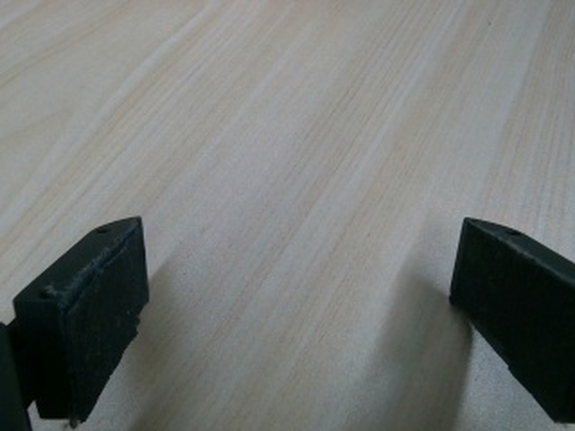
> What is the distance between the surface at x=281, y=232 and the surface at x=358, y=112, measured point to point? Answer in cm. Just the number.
5.3
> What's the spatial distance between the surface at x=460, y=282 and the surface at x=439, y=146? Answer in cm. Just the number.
5.1
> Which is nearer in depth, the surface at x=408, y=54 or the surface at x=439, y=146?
surface at x=439, y=146
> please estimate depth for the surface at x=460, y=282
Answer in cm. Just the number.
9.7
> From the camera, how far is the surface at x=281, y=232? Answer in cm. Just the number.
11.2
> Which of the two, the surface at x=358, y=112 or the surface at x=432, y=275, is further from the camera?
surface at x=358, y=112
